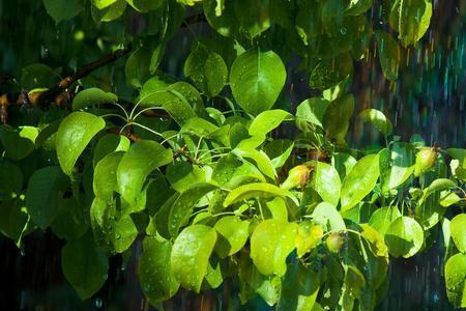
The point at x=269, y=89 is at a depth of 1553 millimetres.
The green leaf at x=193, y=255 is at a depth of 1342 millimetres.
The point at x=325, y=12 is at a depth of 1481 millimetres.
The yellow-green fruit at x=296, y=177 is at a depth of 1470 millimetres.
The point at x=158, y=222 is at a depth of 1391 millimetres.
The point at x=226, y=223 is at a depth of 1356 millimetres.
